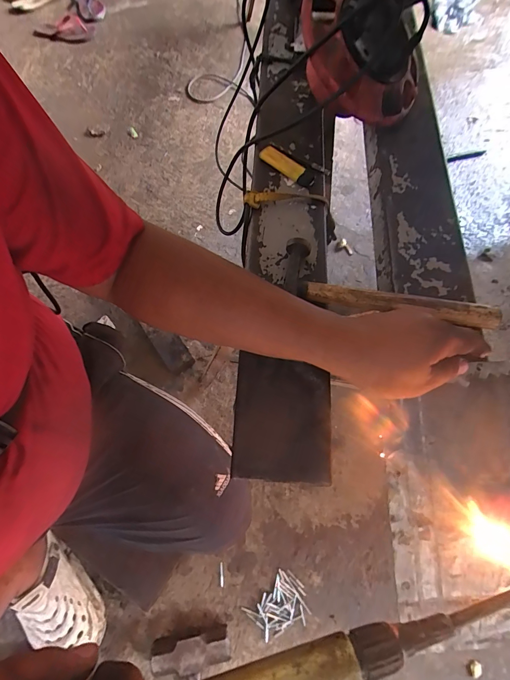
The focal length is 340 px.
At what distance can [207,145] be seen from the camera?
1118mm

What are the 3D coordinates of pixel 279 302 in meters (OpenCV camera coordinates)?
(0.022, -0.034, 0.318)

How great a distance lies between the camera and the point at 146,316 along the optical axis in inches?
13.87

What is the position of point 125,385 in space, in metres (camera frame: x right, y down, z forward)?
(-0.196, 0.069, 0.521)

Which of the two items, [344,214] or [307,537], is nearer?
[307,537]

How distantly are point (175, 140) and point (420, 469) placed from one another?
1.20 metres

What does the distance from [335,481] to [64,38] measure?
175.9 cm

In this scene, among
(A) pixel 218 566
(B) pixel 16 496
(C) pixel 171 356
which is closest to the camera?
(B) pixel 16 496

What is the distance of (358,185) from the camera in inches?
45.22

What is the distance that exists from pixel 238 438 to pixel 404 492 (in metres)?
0.17

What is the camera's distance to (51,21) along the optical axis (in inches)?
50.45

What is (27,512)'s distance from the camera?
0.33m

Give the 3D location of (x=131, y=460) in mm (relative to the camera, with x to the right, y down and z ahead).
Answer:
(-168, 163, 466)

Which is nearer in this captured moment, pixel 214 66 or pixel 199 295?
pixel 199 295

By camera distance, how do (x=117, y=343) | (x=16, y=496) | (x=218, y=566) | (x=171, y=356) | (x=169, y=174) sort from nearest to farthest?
(x=16, y=496)
(x=117, y=343)
(x=218, y=566)
(x=171, y=356)
(x=169, y=174)

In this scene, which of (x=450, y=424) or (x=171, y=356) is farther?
(x=171, y=356)

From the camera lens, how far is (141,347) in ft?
2.86

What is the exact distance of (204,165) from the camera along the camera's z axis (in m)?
1.09

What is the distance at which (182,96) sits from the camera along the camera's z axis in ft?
3.87

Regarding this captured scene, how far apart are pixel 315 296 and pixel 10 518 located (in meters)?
0.37

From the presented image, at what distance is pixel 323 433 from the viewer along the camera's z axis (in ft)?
1.11

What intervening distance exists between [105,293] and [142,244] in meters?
0.07

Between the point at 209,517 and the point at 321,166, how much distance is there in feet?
1.65
